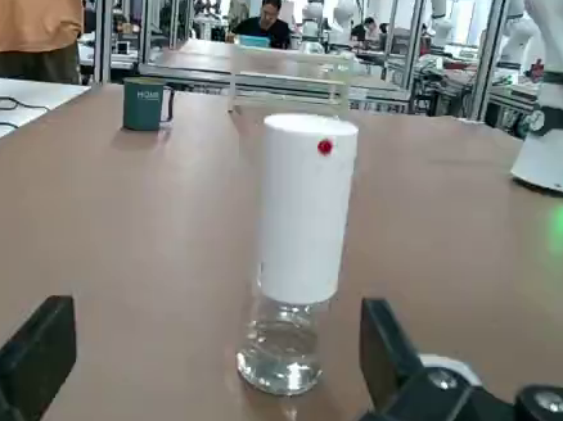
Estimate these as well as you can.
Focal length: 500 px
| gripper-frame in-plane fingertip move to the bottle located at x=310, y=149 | 4.2 cm right and 3.0 cm up |
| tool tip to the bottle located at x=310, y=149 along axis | 14.1 cm |
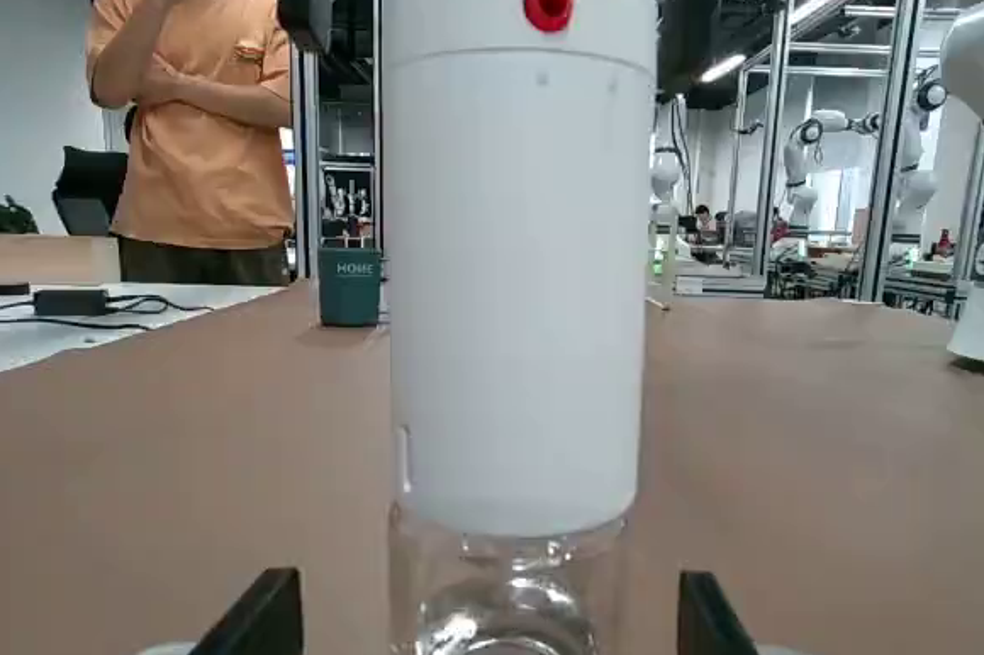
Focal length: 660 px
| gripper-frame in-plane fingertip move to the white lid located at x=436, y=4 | 0.9 cm left and 12.1 cm up |
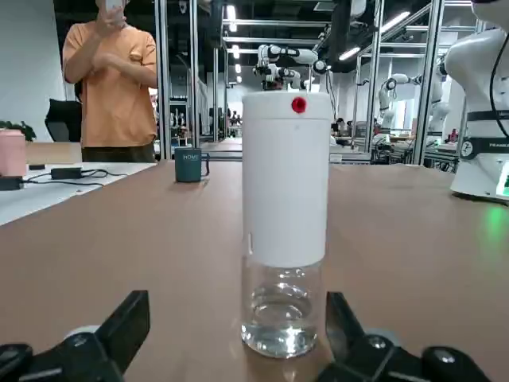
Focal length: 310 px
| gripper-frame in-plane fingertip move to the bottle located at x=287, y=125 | 2.6 cm right and 8.8 cm up |
